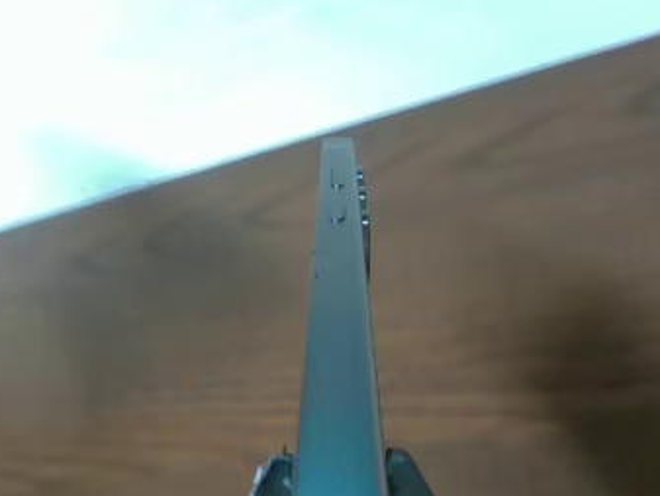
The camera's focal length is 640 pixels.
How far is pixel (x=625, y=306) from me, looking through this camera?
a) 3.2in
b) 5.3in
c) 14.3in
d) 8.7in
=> c)
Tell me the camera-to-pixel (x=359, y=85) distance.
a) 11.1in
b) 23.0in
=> b)
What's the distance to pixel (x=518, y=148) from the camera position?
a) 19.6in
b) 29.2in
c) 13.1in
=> a)
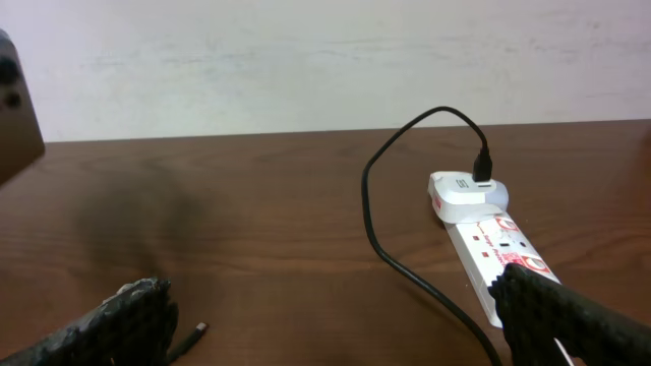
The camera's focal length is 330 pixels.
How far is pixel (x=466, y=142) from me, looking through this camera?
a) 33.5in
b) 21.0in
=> b)
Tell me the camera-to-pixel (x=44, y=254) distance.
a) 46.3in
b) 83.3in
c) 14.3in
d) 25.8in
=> c)
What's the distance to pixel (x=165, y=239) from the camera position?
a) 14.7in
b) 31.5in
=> a)
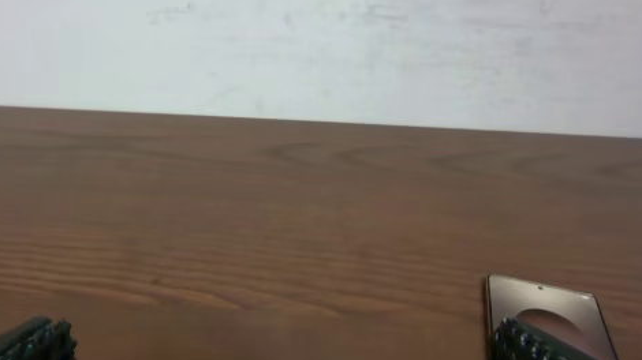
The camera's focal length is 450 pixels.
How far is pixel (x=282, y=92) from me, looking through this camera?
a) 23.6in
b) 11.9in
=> a)
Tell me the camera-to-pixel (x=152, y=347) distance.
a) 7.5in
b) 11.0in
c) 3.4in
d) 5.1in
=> b)
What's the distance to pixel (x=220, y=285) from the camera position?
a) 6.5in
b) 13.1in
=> b)
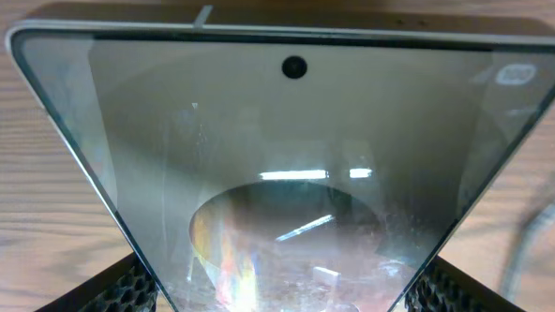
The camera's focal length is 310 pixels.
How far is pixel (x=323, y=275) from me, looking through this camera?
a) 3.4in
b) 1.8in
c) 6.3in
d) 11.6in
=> a)
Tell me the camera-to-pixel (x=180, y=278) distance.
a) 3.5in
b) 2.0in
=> a)
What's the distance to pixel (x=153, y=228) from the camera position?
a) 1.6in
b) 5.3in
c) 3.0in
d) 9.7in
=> c)
